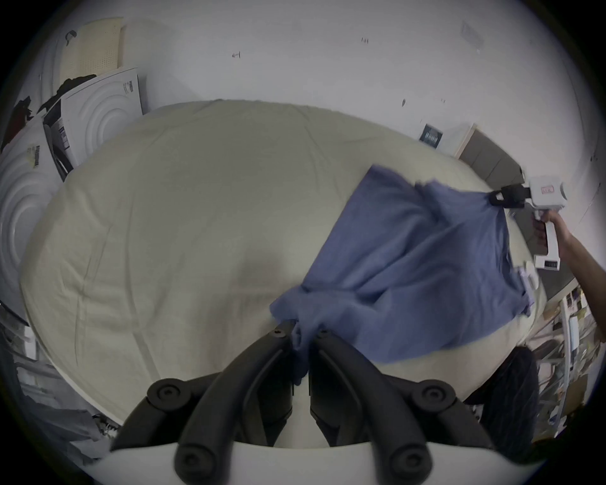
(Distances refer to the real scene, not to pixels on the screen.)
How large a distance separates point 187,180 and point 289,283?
262 mm

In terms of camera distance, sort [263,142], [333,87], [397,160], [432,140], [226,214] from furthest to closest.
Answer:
[432,140], [333,87], [397,160], [263,142], [226,214]

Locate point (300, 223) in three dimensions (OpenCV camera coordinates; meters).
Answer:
(-0.004, -0.028, 0.264)

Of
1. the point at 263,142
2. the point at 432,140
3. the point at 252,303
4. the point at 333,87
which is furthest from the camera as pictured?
the point at 432,140

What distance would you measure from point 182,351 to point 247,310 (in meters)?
0.086

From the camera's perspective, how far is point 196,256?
0.200 meters

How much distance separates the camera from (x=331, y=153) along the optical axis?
1.425 ft

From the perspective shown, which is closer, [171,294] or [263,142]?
[171,294]

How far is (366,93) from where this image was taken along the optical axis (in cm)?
74.8

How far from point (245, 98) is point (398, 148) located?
84.9cm

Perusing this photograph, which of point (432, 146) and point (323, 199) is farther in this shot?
point (432, 146)

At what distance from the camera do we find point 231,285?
0.624 ft

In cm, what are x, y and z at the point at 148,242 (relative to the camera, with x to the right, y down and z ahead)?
(-21.6, 0.0, 19.1)

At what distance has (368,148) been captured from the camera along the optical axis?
531 millimetres

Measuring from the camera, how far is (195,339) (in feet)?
0.482

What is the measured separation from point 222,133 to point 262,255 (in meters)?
0.413

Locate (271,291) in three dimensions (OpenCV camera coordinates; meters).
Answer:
(-0.036, 0.055, 0.196)

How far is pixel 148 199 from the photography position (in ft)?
0.760

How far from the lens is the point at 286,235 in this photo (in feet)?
0.808

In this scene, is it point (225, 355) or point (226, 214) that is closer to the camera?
point (225, 355)

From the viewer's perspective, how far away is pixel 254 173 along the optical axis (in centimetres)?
31.7

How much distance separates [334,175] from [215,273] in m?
0.300

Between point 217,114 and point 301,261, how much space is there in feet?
2.282
